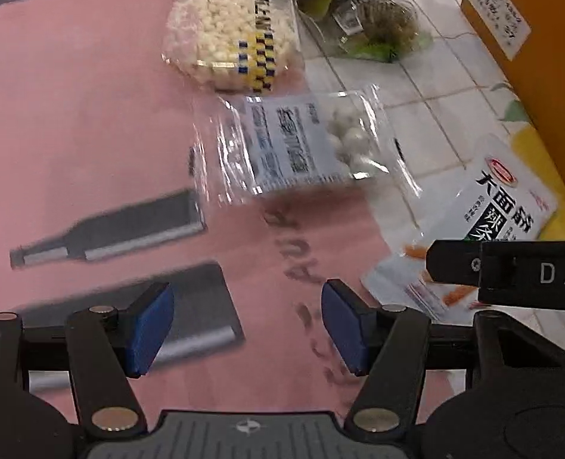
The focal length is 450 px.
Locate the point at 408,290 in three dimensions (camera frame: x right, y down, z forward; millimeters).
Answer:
(61, 30, 210)

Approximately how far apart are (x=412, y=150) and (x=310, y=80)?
0.073 meters

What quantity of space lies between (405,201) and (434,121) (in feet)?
0.207

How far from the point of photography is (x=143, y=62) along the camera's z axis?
242 millimetres

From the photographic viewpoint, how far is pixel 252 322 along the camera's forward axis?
0.194 meters

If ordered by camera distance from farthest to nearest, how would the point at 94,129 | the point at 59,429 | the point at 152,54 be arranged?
the point at 152,54 → the point at 94,129 → the point at 59,429

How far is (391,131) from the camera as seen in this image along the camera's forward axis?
0.811 feet

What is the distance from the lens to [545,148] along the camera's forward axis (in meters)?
0.262

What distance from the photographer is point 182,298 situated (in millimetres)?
194

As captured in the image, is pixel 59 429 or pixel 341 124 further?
pixel 341 124

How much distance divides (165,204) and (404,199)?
123mm

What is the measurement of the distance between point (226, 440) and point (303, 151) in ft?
0.556

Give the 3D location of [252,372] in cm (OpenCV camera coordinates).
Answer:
(-1.2, 6.2, 18.4)

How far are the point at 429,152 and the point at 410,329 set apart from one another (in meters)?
0.176

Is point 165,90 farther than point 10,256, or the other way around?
point 165,90

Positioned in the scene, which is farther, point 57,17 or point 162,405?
point 57,17

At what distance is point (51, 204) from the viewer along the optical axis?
200 millimetres

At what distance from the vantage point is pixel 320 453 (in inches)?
2.25

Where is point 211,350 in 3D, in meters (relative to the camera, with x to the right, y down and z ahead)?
(-0.030, 0.053, 0.186)

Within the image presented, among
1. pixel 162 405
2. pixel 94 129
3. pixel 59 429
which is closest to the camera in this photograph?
pixel 59 429

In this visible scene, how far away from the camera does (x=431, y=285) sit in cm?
21.1

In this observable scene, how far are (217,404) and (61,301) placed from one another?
0.084 metres

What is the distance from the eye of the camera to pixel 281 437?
0.060 meters
